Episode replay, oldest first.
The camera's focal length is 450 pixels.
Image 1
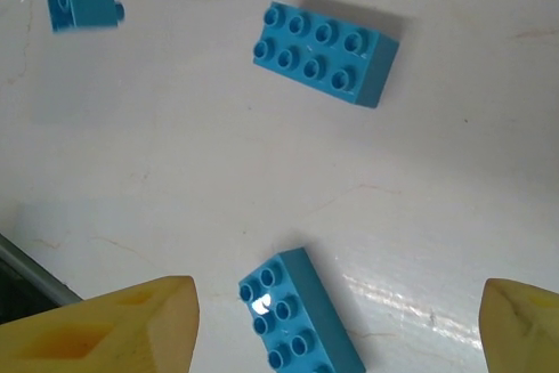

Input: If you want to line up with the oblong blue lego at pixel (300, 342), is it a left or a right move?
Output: Hmm, left.
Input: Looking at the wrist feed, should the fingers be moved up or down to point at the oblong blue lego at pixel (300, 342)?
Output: Down, in the image.
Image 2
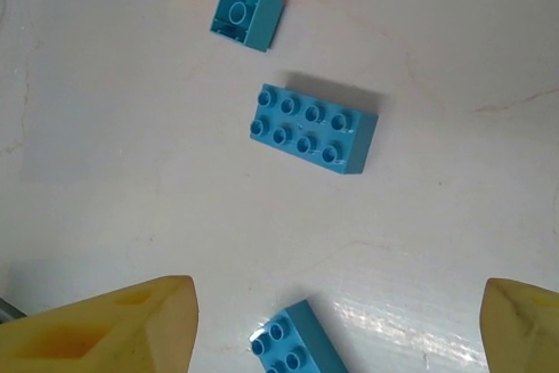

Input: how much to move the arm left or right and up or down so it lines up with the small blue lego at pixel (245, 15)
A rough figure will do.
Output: 52mm to the left and 21mm up, then it's aligned.
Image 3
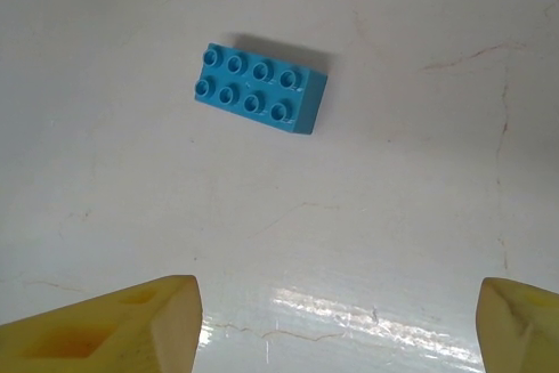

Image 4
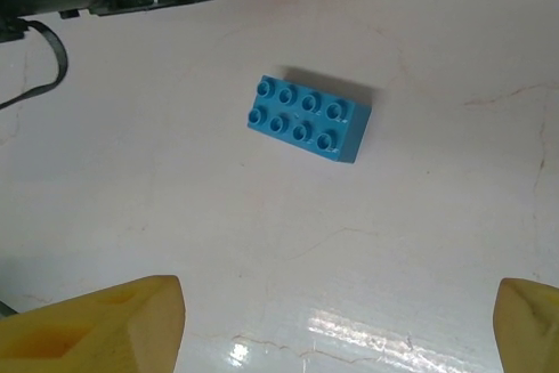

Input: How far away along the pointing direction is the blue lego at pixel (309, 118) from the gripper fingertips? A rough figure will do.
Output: Around 147mm forward.
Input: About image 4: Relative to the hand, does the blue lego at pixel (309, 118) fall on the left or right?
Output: From what I can see, left.
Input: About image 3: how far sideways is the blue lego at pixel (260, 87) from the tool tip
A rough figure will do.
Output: About 38mm to the left, I think.
